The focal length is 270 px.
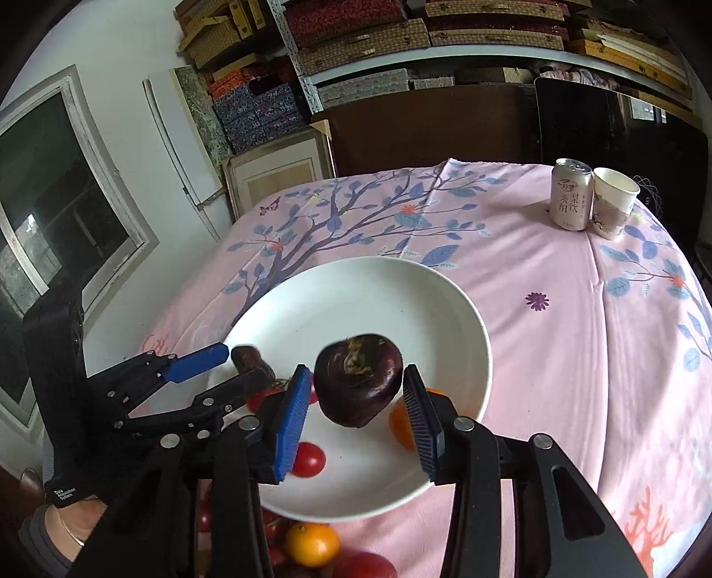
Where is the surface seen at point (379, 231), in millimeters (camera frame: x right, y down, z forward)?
(32, -108, 400)

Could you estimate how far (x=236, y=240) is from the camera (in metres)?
0.520

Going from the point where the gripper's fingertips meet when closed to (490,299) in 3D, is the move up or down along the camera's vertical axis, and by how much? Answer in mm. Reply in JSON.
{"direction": "up", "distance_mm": 40}

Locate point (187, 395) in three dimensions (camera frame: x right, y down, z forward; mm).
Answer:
(-210, 113, 274)

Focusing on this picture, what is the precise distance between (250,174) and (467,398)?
143.0 cm

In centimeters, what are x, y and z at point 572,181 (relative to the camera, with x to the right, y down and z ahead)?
(27.2, -15.5, 24.2)

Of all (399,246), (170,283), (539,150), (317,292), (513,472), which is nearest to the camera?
(513,472)

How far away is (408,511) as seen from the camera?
151 mm

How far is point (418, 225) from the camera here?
1.254 feet

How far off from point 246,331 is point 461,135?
41.16 inches

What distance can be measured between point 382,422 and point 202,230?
1463mm

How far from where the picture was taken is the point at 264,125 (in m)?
1.156

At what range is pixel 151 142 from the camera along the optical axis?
2.869 feet

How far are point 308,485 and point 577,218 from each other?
0.430 m

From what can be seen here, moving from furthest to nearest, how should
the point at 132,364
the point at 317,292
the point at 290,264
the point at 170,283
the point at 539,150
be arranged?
the point at 170,283, the point at 539,150, the point at 290,264, the point at 317,292, the point at 132,364

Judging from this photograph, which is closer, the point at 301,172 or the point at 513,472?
the point at 513,472

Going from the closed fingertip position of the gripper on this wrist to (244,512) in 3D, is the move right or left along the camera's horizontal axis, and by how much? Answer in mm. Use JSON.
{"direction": "left", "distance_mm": 27}

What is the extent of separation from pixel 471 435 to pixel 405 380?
48 mm

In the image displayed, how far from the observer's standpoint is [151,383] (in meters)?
0.155

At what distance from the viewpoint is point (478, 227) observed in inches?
13.45

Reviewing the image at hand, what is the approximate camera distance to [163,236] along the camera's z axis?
107.3 centimetres

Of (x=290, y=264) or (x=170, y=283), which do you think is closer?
(x=290, y=264)

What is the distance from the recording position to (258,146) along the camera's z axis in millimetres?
1155

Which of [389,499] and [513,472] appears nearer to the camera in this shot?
[513,472]

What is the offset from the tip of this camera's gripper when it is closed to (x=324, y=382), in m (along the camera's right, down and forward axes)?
(-0.016, -0.001, -0.010)

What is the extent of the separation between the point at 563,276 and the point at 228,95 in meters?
1.656

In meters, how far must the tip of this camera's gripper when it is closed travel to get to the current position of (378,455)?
0.094
